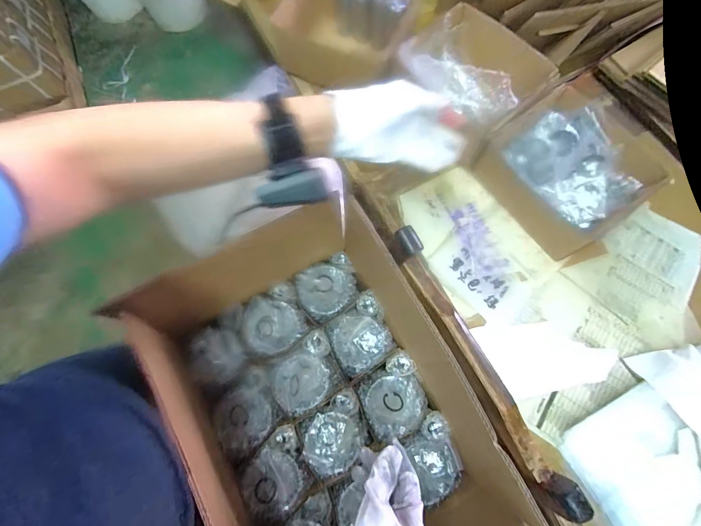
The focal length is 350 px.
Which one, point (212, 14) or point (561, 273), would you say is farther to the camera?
point (212, 14)

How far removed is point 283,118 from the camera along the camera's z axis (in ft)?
1.046

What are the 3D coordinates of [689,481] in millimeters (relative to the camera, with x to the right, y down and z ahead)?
(415, 267, 424)

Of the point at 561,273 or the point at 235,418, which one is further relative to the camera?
the point at 235,418

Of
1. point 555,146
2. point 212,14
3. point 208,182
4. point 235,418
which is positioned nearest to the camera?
point 208,182

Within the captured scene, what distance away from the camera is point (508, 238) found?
530mm

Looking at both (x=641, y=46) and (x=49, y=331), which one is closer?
(x=49, y=331)

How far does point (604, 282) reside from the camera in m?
0.515

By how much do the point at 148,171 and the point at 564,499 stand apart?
49.4 cm

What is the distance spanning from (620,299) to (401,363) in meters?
0.346

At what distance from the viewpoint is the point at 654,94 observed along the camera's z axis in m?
0.523

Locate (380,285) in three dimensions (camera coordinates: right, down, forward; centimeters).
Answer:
(5.5, 4.2, 63.6)

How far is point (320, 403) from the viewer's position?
0.597 m

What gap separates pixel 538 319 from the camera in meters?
0.500

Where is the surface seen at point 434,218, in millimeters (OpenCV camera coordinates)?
(132, -70, 545)

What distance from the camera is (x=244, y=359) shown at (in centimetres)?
60.4

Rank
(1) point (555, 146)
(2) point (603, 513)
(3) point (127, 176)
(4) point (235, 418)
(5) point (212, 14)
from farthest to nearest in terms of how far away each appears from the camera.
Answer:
1. (5) point (212, 14)
2. (4) point (235, 418)
3. (1) point (555, 146)
4. (2) point (603, 513)
5. (3) point (127, 176)

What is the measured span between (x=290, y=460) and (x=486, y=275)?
0.435 meters

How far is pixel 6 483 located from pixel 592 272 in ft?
2.094

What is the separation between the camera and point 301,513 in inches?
22.03

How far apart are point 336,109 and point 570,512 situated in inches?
17.96

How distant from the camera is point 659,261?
0.525 m

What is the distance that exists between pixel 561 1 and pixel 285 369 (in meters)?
0.724
